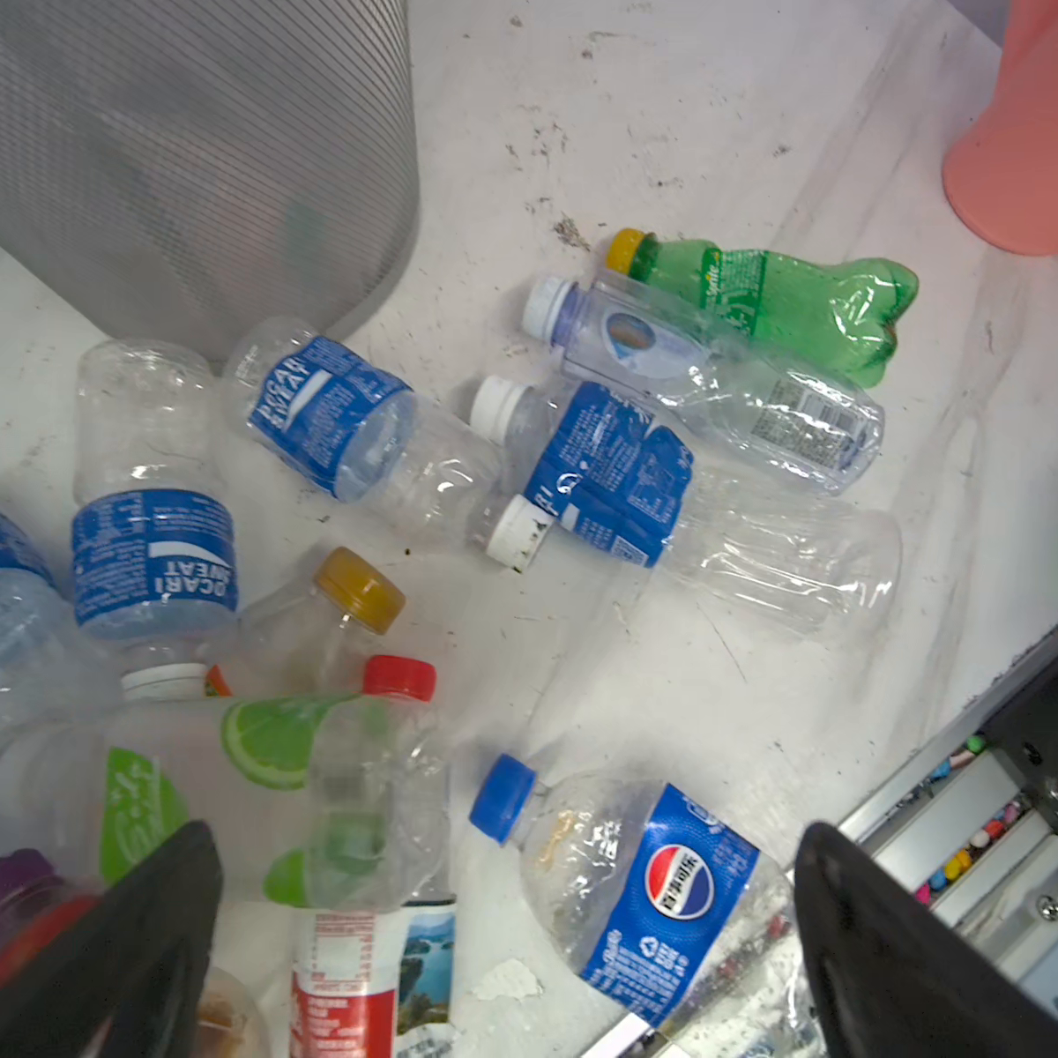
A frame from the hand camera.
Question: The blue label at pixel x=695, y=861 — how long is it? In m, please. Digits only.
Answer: 0.079

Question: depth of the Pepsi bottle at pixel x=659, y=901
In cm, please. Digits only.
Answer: 24.3

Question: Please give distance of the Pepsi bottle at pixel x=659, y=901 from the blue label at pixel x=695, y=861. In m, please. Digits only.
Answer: 0.022

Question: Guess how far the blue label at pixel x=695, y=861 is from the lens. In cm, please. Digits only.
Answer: 24.1

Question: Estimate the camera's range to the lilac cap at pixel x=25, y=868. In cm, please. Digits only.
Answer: 24.0

